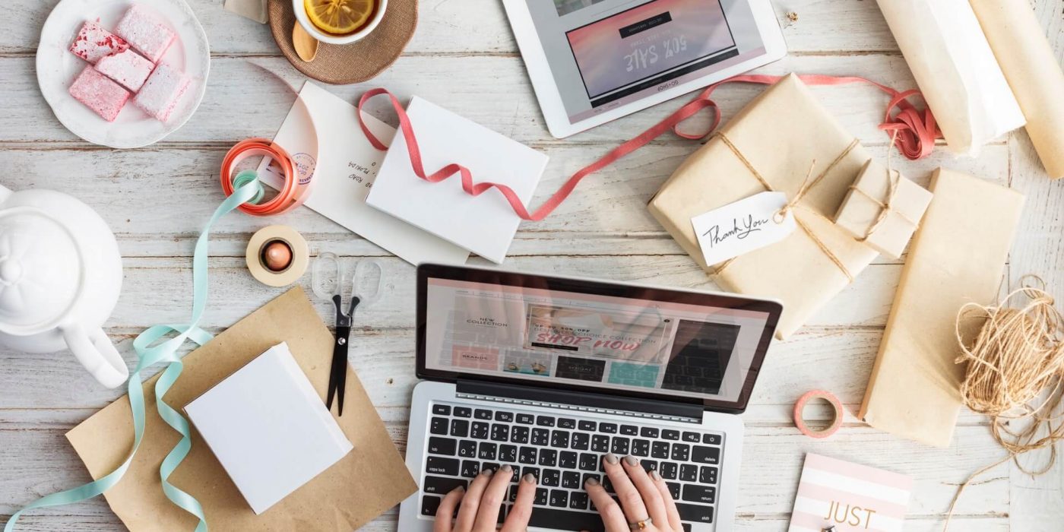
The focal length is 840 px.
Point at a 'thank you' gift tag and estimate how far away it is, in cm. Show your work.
Pixel: (742, 226)
Endpoints: (698, 242), (789, 212)
Span in the image = √((789 - 698)² + (242 - 212)²) = 96 px
True span ≈ 8.3 cm
Depth = focal length × true span / span in the image = 840 × 8.3 / 96 = 72.6 cm
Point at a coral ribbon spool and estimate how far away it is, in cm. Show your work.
Pixel: (285, 166)
Endpoints: (230, 149), (301, 204)
Span in the image = √((301 - 230)² + (204 - 149)²) = 90 px
True span ≈ 7.8 cm
Depth = focal length × true span / span in the image = 840 × 7.8 / 90 = 72.8 cm
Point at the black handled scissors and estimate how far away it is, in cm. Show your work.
Pixel: (342, 316)
Endpoints: (337, 258), (337, 414)
Span in the image = 414 - 258 = 156 px
True span ≈ 14.0 cm
Depth = focal length × true span / span in the image = 840 × 14.0 / 156 = 75.4 cm
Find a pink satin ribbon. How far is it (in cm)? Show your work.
Pixel: (899, 125)
Endpoints: (375, 147), (929, 113)
Span in the image = √((929 - 375)² + (147 - 113)²) = 555 px
True span ≈ 49.7 cm
Depth = focal length × true span / span in the image = 840 × 49.7 / 555 = 75.2 cm
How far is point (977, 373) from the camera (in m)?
0.731
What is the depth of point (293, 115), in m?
0.752
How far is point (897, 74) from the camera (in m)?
0.764
